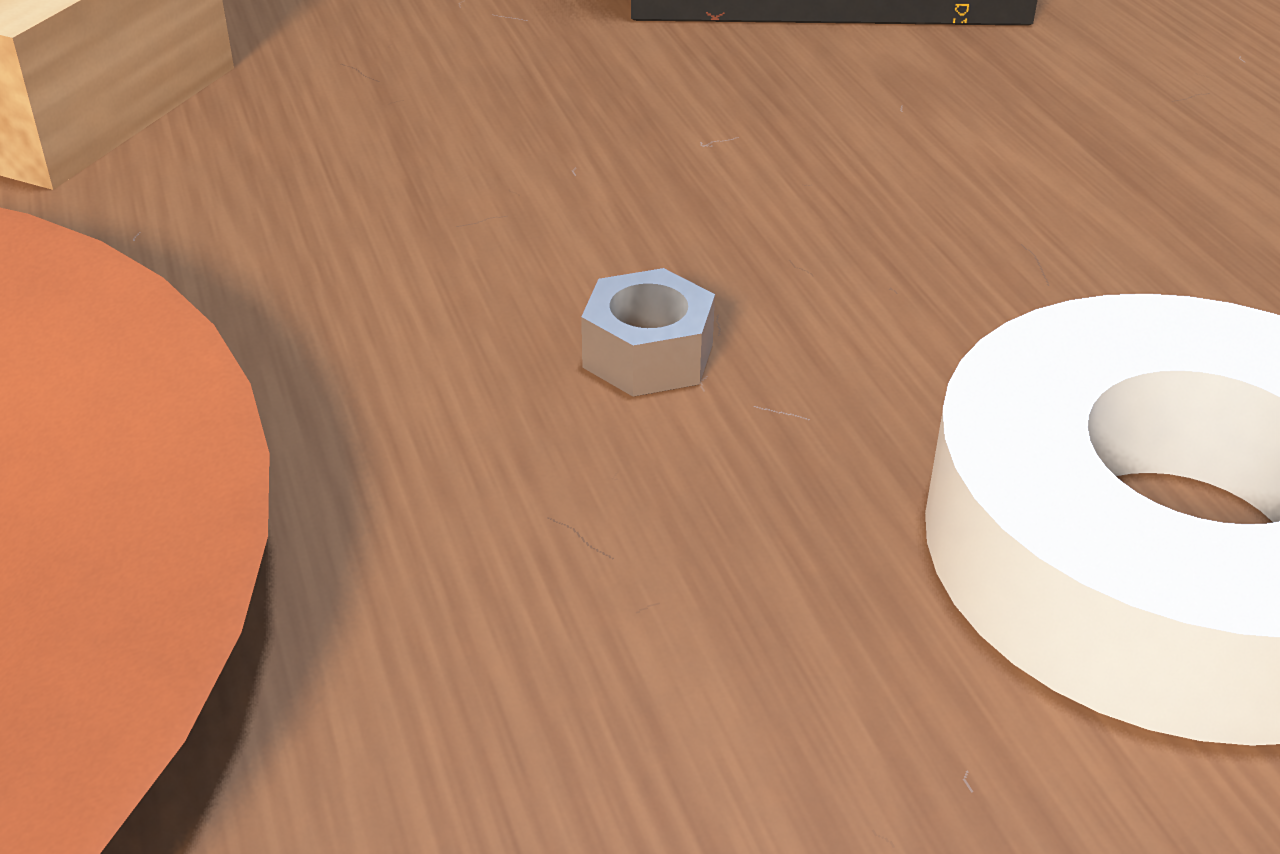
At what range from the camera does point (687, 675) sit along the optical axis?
0.638ft

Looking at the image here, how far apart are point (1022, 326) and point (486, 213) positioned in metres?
0.107

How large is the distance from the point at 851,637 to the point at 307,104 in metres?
0.178

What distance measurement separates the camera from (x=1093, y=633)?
7.24 inches

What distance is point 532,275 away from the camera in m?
0.266

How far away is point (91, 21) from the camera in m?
0.285

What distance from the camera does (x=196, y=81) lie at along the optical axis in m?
0.318

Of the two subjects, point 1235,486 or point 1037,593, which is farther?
point 1235,486

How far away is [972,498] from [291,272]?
13.1cm

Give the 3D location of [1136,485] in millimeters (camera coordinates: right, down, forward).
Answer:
(73, 9, 224)

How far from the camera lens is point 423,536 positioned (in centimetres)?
21.4

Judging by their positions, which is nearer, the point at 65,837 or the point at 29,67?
the point at 65,837

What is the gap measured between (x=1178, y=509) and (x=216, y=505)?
13.5cm

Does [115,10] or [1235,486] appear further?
[115,10]

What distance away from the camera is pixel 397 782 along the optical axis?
181mm

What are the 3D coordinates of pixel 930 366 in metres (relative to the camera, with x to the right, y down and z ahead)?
(0.047, -0.010, 0.246)

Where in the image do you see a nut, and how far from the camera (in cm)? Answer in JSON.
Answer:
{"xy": [648, 349], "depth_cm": 23.4}

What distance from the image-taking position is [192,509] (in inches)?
7.74
